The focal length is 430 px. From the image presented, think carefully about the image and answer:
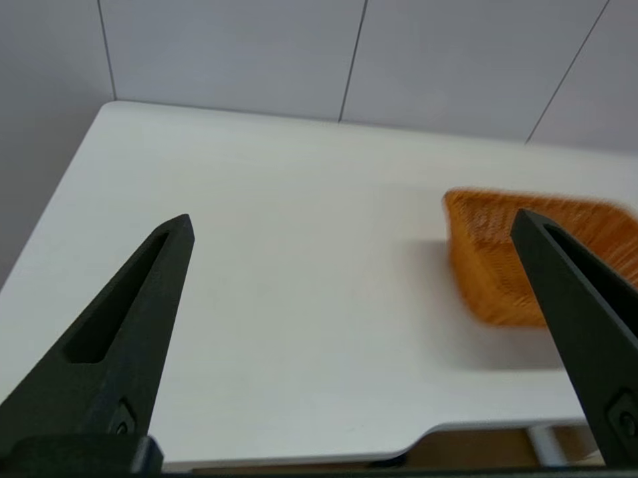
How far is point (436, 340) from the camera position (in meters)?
0.447

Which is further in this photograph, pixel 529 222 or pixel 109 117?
pixel 109 117

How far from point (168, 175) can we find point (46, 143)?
1.061ft

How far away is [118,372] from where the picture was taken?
0.074 m

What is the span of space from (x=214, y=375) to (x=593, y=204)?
49.3 centimetres

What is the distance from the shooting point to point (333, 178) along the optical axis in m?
0.613

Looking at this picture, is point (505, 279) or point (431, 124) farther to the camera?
point (431, 124)

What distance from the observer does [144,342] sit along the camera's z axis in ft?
0.280

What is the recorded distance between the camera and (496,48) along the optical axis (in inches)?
26.19

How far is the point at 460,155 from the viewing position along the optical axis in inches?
28.44

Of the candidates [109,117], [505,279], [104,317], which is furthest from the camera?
[109,117]

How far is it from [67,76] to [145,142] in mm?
174

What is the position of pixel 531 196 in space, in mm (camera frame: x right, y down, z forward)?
(261, -52, 520)

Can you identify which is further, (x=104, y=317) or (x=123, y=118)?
(x=123, y=118)

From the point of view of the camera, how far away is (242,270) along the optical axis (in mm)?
467

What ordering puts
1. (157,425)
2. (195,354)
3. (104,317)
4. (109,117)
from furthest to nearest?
(109,117) → (195,354) → (157,425) → (104,317)

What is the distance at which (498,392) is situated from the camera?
41.5 cm

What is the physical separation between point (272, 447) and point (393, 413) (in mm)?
112

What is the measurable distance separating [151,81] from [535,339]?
63.7 centimetres

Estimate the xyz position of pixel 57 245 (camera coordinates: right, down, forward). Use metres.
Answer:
(-0.275, 0.008, 0.453)

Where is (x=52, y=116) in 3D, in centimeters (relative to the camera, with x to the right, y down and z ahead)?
(-42.6, -19.6, 69.2)

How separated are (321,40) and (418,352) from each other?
0.464 meters

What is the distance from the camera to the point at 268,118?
0.703m
